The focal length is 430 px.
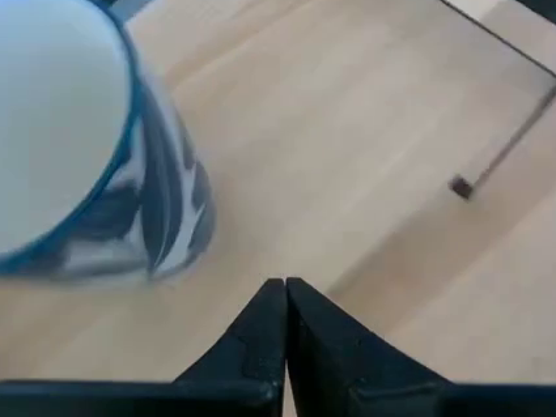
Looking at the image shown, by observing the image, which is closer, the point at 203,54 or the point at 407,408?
the point at 407,408

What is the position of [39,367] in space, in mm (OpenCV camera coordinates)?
(-116, 78, 194)

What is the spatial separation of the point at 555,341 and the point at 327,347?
0.994 ft

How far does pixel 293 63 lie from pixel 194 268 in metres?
0.119

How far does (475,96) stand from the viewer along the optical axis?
208 millimetres

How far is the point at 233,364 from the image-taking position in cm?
6.2

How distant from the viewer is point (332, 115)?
0.215 m

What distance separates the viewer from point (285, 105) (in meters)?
0.220

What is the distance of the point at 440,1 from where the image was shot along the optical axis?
0.741ft

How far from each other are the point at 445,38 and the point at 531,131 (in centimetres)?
17.8

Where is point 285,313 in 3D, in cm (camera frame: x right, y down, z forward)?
(0.1, 2.1, 8.4)

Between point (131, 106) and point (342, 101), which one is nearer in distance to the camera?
point (131, 106)

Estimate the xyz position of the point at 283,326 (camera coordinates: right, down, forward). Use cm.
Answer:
(0.1, 2.2, 7.8)

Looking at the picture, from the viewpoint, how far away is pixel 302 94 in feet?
0.723

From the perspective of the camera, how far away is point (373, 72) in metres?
0.219

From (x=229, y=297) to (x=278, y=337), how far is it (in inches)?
4.90

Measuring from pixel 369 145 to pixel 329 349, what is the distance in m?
0.152

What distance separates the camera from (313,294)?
0.094m

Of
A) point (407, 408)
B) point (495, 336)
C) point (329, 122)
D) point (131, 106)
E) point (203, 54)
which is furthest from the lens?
point (495, 336)

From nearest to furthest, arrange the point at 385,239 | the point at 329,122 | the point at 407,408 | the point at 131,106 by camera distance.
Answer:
the point at 407,408 < the point at 131,106 < the point at 385,239 < the point at 329,122

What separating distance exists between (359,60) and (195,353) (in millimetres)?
165

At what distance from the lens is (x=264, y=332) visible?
2.90 inches

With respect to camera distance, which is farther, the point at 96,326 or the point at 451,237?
the point at 451,237
